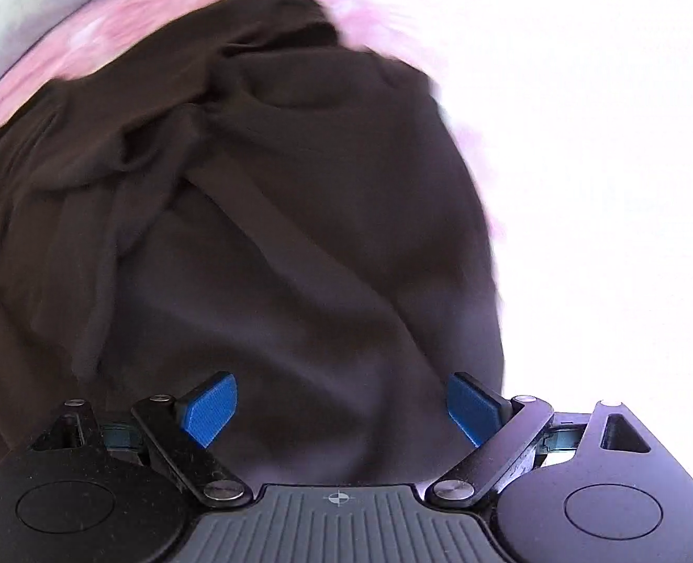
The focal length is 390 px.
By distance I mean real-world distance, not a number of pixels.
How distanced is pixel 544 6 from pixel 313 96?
0.279 metres

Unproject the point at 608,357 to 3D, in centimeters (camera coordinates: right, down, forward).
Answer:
(17.4, 5.0, 21.3)

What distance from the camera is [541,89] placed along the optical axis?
0.265 metres

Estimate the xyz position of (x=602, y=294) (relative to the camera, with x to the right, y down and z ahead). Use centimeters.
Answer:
(17.4, 0.9, 22.3)

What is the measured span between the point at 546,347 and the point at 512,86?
0.206 m

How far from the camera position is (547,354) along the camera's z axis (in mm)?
221

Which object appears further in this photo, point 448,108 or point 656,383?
point 448,108

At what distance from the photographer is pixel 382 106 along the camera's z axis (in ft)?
0.759

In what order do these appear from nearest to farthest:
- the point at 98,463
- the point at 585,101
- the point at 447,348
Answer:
the point at 98,463 < the point at 447,348 < the point at 585,101

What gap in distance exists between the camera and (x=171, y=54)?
28.1 centimetres

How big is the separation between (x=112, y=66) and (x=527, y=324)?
41.1cm

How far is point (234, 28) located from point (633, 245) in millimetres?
364

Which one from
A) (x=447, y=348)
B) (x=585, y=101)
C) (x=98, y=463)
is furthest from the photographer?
(x=585, y=101)

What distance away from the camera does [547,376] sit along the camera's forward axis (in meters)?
0.218

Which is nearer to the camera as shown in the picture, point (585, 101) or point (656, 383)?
point (656, 383)

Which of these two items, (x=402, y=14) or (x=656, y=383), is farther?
(x=402, y=14)

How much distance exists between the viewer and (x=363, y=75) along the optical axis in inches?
9.37

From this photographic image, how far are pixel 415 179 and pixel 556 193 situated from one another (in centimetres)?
11.3

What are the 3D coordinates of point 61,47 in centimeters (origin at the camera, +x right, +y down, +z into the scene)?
(-43.1, -35.9, 39.2)

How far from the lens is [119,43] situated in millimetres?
362

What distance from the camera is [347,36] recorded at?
0.305 meters

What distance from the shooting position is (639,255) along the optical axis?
224 mm

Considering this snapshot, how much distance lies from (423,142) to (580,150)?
0.450ft
